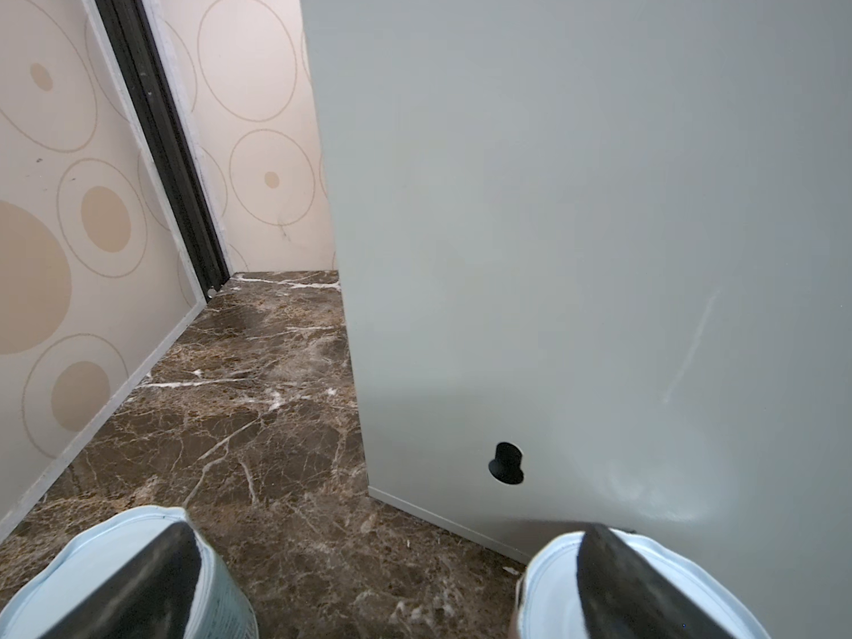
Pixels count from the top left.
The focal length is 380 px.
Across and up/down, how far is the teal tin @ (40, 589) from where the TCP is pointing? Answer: Adjust 126 mm left and 56 mm down.
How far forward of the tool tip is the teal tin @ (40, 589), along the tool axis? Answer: About 25 mm along the axis.
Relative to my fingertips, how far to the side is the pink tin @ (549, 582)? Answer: I'd say 57 mm right.
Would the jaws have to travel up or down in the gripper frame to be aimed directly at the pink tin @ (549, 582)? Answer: It's down.
